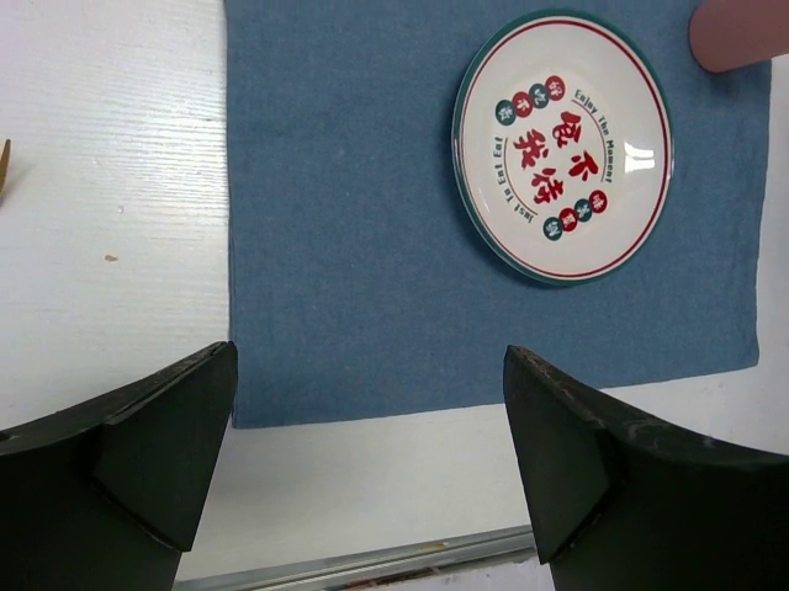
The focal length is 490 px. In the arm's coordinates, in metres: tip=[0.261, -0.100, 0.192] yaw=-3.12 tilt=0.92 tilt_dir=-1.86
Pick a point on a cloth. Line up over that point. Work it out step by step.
Cloth: at (376, 308)
Going straight down, the gripper lands at: (279, 319)
Offset right in the picture ≈ 0.066 m
Offset up in the picture ≈ 0.006 m
Picture right, in the arm's axes = (cos(yaw), sin(yaw)) = (cos(-3.12), sin(-3.12)) = (-1.000, -0.022)
Picture up, in the arm's axes = (-sin(yaw), cos(yaw)) = (0.022, -1.000)
Move = offset right * picture right + offset up * picture up = 0.066 * (-1.000, -0.022) + 0.006 * (0.022, -1.000) = (-0.066, -0.007) m
Target = tip + move = (0.261, -0.100) + (-0.066, -0.007) = (0.195, -0.107) m
Distance to move = sqrt((-0.066)^2 + (-0.007)^2) = 0.066 m
Lined up already (within 0.02 m)? 0.066 >= 0.02, so no
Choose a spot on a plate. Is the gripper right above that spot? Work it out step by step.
Plate: at (562, 156)
Going straight down, the gripper lands at: (279, 319)
Offset right in the picture ≈ 0.217 m
Offset up in the picture ≈ 0.121 m
Picture right, in the arm's axes = (cos(yaw), sin(yaw)) = (cos(-3.12), sin(-3.12)) = (-1.000, -0.022)
Picture up, in the arm's axes = (-sin(yaw), cos(yaw)) = (0.022, -1.000)
Move = offset right * picture right + offset up * picture up = 0.217 * (-1.000, -0.022) + 0.121 * (0.022, -1.000) = (-0.214, -0.126) m
Target = tip + move = (0.261, -0.100) + (-0.214, -0.126) = (0.047, -0.226) m
Distance to move = sqrt((-0.214)^2 + (-0.126)^2) = 0.248 m
Lined up (within 0.02 m)? 0.248 >= 0.02, so no
